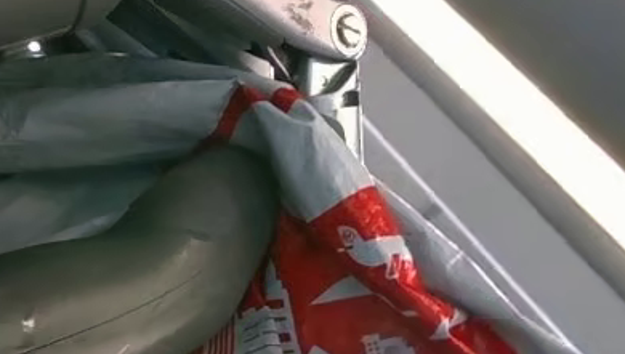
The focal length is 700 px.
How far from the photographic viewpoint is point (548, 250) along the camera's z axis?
2.83m

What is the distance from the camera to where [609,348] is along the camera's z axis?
2.62 meters

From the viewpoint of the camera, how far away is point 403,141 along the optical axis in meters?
3.09

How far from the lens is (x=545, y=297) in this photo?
8.916 ft

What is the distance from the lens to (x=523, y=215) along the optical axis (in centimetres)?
291.6

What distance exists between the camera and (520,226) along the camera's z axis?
288.7cm

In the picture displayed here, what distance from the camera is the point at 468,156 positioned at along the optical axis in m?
3.07
